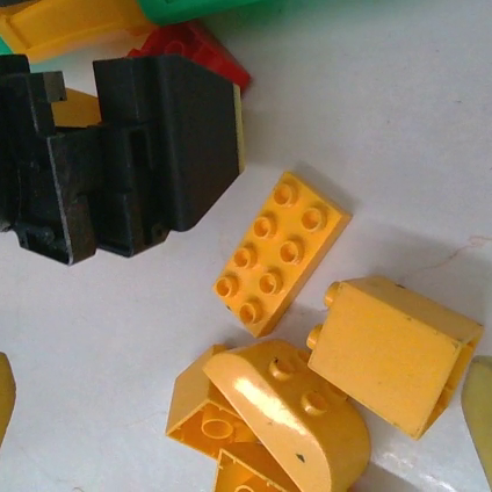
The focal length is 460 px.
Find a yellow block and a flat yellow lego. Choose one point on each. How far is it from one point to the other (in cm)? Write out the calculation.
Yellow block: at (393, 353), depth ≈ 13.1 cm
Flat yellow lego: at (281, 251), depth ≈ 17.9 cm
Offset in the image plane ≈ 3.7 cm
Depth offset = 17.9 − 13.1 = 4.8 cm
Total distance = √(offset in the image plane² + depth offset²) = √(3.7² + 4.8²) = 6.1 cm
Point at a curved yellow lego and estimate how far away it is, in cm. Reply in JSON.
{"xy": [281, 411], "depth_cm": 15.3}
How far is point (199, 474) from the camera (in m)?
0.216
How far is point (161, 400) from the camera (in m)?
0.234
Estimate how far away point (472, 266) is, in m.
0.148
